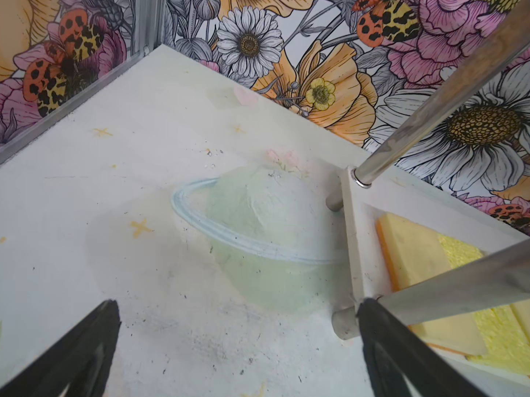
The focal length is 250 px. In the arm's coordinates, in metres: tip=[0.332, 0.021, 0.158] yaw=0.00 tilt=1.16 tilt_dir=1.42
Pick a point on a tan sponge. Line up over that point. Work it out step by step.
Tan sponge: at (417, 256)
Where the gripper would land: (182, 352)
Error right in the picture ~ 0.214 m
Error up in the picture ~ 0.073 m
Picture right, in the arm's axes = (cos(yaw), sin(yaw)) = (cos(0.00), sin(0.00)) = (1.000, 0.000)
Picture up, in the arm's axes = (-sin(yaw), cos(yaw)) = (0.000, 1.000)
Move = error right * picture right + error up * picture up = 0.214 * (1.000, 0.000) + 0.073 * (0.000, 1.000) = (0.214, 0.073) m
Target = tip + move = (0.332, 0.021) + (0.214, 0.073) = (0.546, 0.094) m
Length of the move = sqrt(0.214**2 + 0.073**2) = 0.226 m
Lined up already (within 0.02 m)? 0.226 >= 0.02, so no
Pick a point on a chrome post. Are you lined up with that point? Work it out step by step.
Chrome post: at (430, 113)
Where the gripper would land: (182, 352)
Error right in the picture ~ 0.200 m
Error up in the picture ~ 0.182 m
Picture right, in the arm's axes = (cos(yaw), sin(yaw)) = (cos(0.00), sin(0.00)) = (1.000, 0.000)
Picture up, in the arm's axes = (-sin(yaw), cos(yaw)) = (0.000, 1.000)
Move = error right * picture right + error up * picture up = 0.200 * (1.000, 0.000) + 0.182 * (0.000, 1.000) = (0.200, 0.182) m
Target = tip + move = (0.332, 0.021) + (0.200, 0.182) = (0.532, 0.203) m
Length of the move = sqrt(0.200**2 + 0.182**2) = 0.270 m
Lined up (within 0.02 m)? 0.270 >= 0.02, so no
